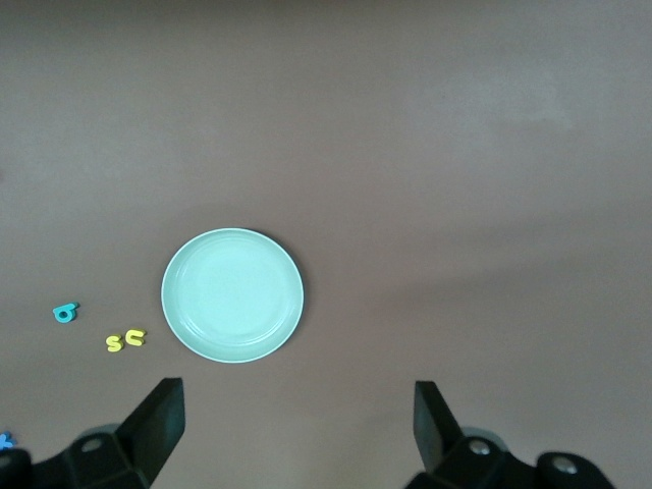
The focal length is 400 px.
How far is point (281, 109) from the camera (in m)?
0.541
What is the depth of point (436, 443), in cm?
11.8
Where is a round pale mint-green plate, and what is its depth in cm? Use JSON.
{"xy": [231, 290], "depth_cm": 57.7}
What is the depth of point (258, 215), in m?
0.564
